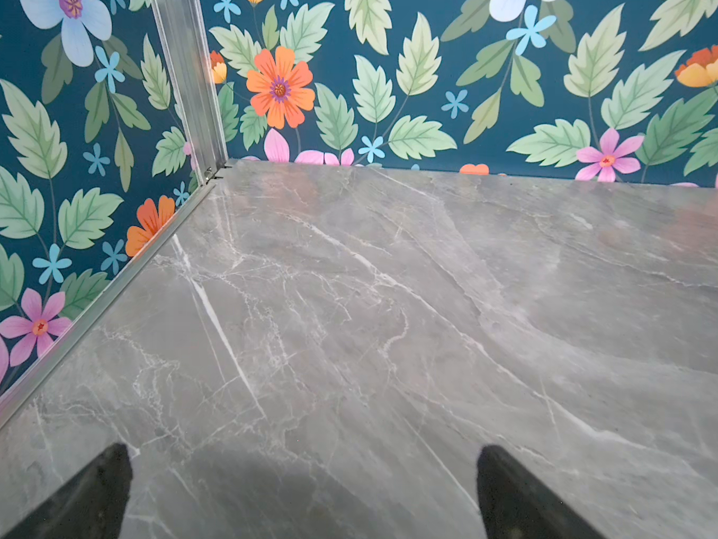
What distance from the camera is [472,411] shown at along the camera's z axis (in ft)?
0.682

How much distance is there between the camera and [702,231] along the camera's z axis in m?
0.345

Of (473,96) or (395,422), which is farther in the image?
(473,96)

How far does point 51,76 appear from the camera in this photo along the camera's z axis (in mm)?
258

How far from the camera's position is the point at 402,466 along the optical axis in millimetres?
183

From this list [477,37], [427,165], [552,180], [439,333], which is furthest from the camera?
[427,165]

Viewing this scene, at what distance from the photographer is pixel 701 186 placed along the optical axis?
0.439 m

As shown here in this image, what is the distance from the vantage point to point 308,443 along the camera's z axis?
0.187m

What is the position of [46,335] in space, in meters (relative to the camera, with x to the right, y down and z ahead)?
(-0.276, 0.055, 0.277)

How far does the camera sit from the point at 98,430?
183 mm

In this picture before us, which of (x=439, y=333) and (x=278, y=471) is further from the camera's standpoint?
(x=439, y=333)

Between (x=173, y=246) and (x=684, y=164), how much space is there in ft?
1.734

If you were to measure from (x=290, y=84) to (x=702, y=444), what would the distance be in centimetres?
44.3

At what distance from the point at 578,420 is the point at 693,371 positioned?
0.083 m

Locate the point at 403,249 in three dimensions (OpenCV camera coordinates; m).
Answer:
(0.035, -0.016, 0.314)

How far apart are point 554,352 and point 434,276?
90 millimetres

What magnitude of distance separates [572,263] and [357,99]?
27.6cm

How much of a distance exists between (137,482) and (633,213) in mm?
424

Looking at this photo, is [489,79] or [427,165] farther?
[427,165]

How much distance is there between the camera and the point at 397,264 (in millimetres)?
299

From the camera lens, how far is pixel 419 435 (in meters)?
0.195

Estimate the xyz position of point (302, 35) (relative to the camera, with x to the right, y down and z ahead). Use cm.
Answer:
(-6.5, -24.7, 39.2)

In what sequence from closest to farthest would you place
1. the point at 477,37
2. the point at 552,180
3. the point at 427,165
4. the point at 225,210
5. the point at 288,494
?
the point at 288,494
the point at 225,210
the point at 477,37
the point at 552,180
the point at 427,165
